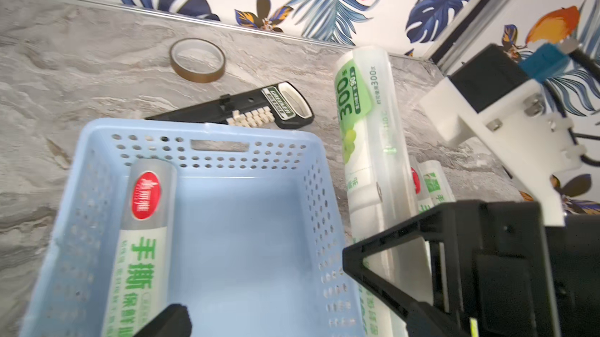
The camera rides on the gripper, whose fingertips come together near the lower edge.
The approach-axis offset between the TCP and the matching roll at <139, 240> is 12.8 centimetres.
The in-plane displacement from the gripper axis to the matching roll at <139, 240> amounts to 16.0 centimetres to the left and 6.6 centimetres down.
